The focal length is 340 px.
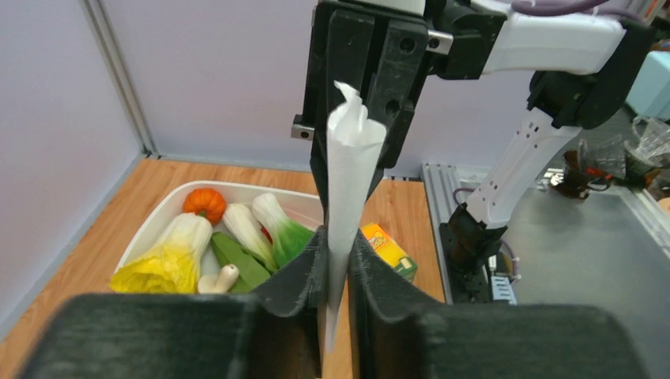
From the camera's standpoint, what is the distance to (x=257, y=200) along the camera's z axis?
66.1 centimetres

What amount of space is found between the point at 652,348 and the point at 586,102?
47.9 centimetres

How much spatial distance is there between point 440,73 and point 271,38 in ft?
1.74

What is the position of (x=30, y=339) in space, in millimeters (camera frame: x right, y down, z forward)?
(-479, 226, 522)

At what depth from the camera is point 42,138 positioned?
0.59 metres

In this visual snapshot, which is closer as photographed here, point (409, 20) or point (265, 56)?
point (409, 20)

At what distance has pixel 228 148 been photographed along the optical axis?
907mm

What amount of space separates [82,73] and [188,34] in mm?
220

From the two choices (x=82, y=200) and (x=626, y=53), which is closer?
(x=626, y=53)

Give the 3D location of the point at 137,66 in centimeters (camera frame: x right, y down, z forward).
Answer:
(-46.0, -28.5, 76.3)

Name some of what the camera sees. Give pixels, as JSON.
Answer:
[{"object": "paper", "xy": [348, 178]}]

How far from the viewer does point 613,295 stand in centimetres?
65.1

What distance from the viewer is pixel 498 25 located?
0.28 metres

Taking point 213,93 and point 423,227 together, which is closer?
point 423,227

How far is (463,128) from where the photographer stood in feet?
2.74

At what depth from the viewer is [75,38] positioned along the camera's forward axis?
646 mm

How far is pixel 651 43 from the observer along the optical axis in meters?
0.36

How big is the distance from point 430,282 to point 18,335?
26.97 inches
